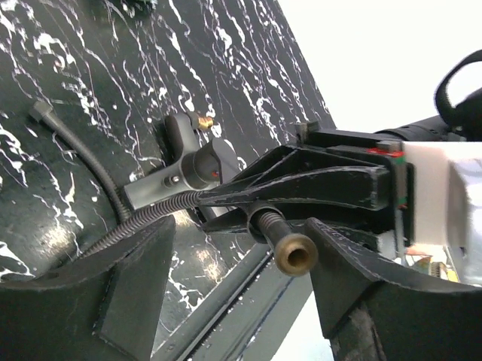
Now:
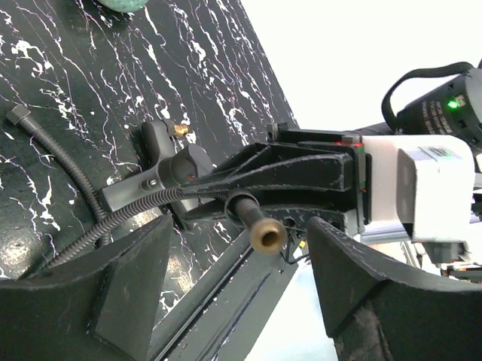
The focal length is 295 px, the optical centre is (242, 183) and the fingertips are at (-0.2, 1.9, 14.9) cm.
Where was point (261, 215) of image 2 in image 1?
[287, 231]
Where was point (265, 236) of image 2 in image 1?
[291, 254]
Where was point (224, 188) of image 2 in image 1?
[243, 200]
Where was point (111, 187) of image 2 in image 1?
[134, 184]
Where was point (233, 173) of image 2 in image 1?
[254, 182]
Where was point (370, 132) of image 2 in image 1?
[420, 131]
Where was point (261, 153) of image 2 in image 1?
[287, 159]
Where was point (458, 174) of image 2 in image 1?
out of view
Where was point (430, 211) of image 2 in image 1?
out of view
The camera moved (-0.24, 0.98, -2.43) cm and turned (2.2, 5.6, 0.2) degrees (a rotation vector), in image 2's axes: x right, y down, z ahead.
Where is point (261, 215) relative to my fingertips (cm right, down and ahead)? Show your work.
In image 1: (287, 231)
Lens distortion: small
Corrected for the turn = (287, 231) rotated by (-2.2, -5.6, -0.2) degrees = (258, 242)
Shift in y = 242 - 215 = 27 px
Pixels from centre = 242 - 183 = 59 px
Depth = (focal length × move down - pixels from centre × move ahead) / shift = (295 × 0.98 - 59 × (-2.43)) / 27 = (289.1 - (-143.37)) / 27 = 432.47 / 27 = 16.0 cm
Right of the camera = (x - centre x) × depth / focal length = (261 - 242) × 16.0 / 295 = 1.0 cm
Down from the camera = (y - centre y) × depth / focal length = (215 - 183) × 16.0 / 295 = 1.7 cm
From the fingertips = (right, down, depth) - fingertips = (1.0, 1.7, 16.0) - (-0.2, 1.9, 14.9) = (1.2, -0.2, 1.1) cm
Between the fingers? maybe
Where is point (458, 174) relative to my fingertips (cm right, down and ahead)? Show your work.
In image 1: out of view, so can't triangulate
Estimated depth ≈ 13.2 cm
Right of the camera = (x - centre x) × depth / focal length = (458 - 242) × 13.2 / 295 = 9.7 cm
Down from the camera = (y - centre y) × depth / focal length = (174 - 183) × 13.2 / 295 = -0.4 cm
From the fingertips = (right, down, depth) - fingertips = (9.7, -0.4, 13.2) - (-0.2, 1.9, 14.9) = (9.9, -2.3, -1.7) cm
Between the fingers? no
